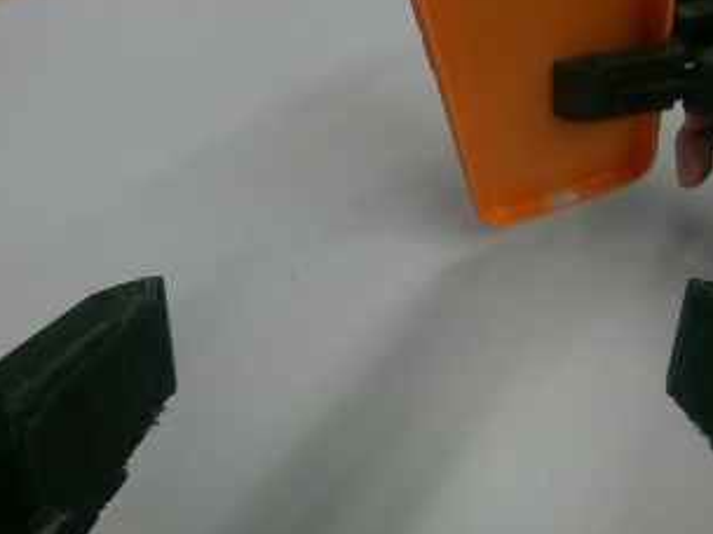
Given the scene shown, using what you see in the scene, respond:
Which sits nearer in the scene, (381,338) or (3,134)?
(381,338)

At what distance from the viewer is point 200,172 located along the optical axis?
0.791 feet

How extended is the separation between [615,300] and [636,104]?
4.01 inches

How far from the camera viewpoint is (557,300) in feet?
0.75

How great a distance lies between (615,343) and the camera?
222mm

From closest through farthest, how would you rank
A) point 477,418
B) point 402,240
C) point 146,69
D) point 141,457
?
1. point 141,457
2. point 477,418
3. point 402,240
4. point 146,69

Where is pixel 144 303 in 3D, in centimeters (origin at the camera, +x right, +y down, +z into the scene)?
(-3.2, 0.5, 7.7)

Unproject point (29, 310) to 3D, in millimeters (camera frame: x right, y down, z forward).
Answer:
(-121, 16, 193)

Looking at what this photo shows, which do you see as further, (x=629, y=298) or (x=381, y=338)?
(x=629, y=298)

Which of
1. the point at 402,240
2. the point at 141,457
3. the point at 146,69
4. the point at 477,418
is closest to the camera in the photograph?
the point at 141,457

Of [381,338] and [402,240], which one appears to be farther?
[402,240]

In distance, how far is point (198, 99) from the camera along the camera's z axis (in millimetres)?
268

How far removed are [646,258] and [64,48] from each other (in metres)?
0.33

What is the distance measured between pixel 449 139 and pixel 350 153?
58mm

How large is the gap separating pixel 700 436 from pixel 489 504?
0.10m

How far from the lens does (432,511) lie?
0.17 metres

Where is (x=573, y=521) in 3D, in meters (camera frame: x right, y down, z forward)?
(0.077, 0.090, 0.178)

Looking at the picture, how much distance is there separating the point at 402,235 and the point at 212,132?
0.11 m

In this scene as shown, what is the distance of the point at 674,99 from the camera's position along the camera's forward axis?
16.4 cm

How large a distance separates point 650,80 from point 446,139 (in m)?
0.13

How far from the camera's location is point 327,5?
1.099 feet

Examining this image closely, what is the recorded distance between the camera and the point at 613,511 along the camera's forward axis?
182 mm

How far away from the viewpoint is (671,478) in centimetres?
19.1
